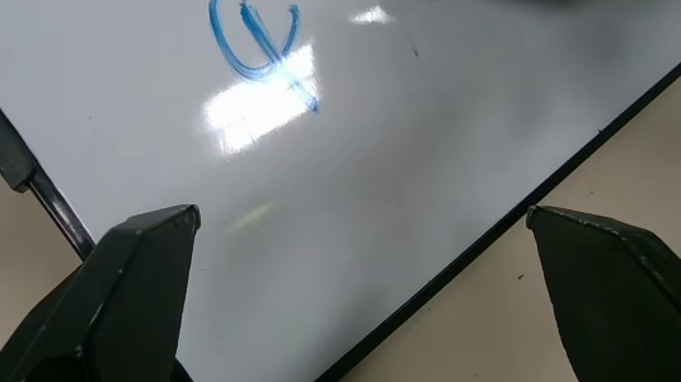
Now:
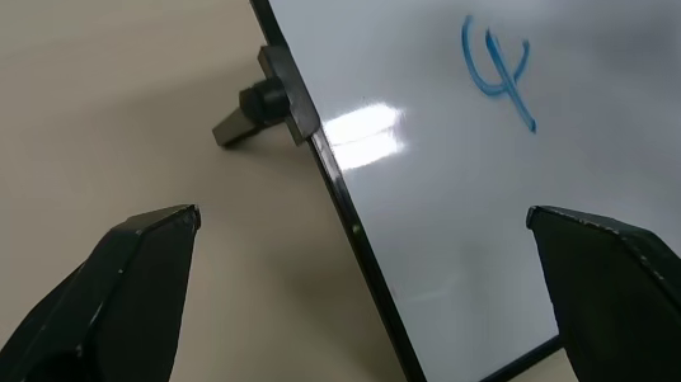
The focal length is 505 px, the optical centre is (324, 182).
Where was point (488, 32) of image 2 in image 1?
[243, 4]
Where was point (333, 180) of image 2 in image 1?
[68, 224]
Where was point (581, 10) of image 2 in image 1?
out of view
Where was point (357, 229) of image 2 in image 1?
hidden
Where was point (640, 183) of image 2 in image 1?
[451, 140]
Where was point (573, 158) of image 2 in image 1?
[368, 130]
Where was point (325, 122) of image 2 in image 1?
[46, 159]
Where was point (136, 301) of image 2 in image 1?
on the gripper
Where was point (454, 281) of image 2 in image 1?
[239, 304]
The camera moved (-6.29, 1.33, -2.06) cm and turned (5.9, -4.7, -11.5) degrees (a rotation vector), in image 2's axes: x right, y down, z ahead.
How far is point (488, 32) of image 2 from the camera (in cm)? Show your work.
Match in image 1: (243, 4)
Lens distortion: small
Corrected for the turn = (243, 4) rotated by (-5.9, 4.7, 11.5) degrees = (317, 53)
Shift in x = 317 - 488 = -171 px
Pixels from centre = 317 - 324 = -7 px
Depth = (focal length · move right - pixels from centre · move ahead) / shift = (505 · (-6.29) - (-7) · (-2.06)) / (-171) = (-3176.45 - 14.42) / (-171) = -3190.87 / (-171) = 18.7 cm
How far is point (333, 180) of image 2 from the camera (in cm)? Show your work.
Match in image 1: (68, 224)
Lens distortion: small
Corrected for the turn = (68, 224) rotated by (-5.9, 4.7, 11.5) degrees = (108, 227)
Shift in x = 108 - 333 = -225 px
Pixels from centre = 108 - 324 = -216 px
Depth = (focal length · move right - pixels from centre · move ahead) / shift = (505 · (-6.29) - (-216) · (-2.06)) / (-225) = (-3176.45 - 444.96) / (-225) = -3621.41 / (-225) = 16.1 cm
